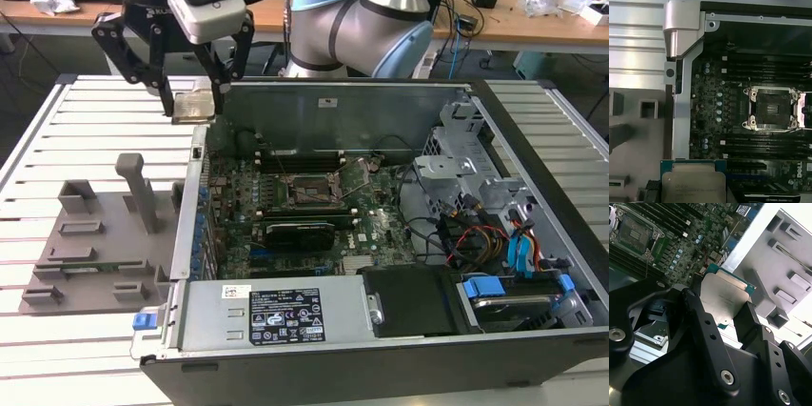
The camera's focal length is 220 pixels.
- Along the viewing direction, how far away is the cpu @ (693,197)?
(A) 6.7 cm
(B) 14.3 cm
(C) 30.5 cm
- (B)
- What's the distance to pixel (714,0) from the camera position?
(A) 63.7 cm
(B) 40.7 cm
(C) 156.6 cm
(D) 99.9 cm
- (B)
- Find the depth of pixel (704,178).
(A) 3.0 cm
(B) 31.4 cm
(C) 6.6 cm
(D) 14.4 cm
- (D)
